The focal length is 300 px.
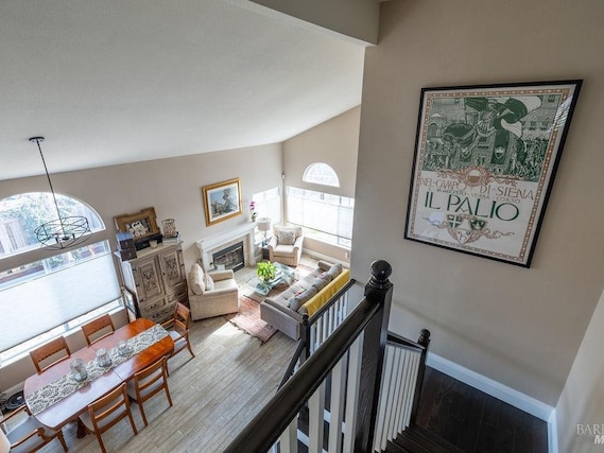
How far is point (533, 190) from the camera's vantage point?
2.49m

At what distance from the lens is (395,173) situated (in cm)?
308

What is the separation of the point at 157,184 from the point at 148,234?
3.31 ft

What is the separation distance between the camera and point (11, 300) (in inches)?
175

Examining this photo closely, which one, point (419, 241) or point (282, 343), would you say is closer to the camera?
point (419, 241)

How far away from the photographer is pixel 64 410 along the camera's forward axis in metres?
3.67

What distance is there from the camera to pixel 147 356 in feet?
14.7

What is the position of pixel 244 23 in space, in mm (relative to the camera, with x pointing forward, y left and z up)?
(2369, 453, 1588)

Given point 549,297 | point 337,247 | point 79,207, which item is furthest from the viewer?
point 337,247

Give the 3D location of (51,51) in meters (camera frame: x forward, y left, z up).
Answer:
(1.90, 1.62, 1.13)

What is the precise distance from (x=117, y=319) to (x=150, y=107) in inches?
175

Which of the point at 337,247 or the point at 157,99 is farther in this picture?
the point at 337,247

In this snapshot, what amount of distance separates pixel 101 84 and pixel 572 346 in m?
4.54

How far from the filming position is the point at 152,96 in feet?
9.66

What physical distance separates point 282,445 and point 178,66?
2.84 m

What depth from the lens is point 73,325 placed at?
17.2 ft

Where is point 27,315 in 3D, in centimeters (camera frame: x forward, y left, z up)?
(464, 434, -141)

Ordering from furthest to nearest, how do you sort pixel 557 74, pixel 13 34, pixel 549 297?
pixel 549 297
pixel 557 74
pixel 13 34

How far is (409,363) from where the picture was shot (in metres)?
2.27

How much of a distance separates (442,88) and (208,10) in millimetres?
1942

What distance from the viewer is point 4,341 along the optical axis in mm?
4481

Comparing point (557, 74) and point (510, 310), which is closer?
point (557, 74)

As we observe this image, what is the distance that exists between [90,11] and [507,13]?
110 inches
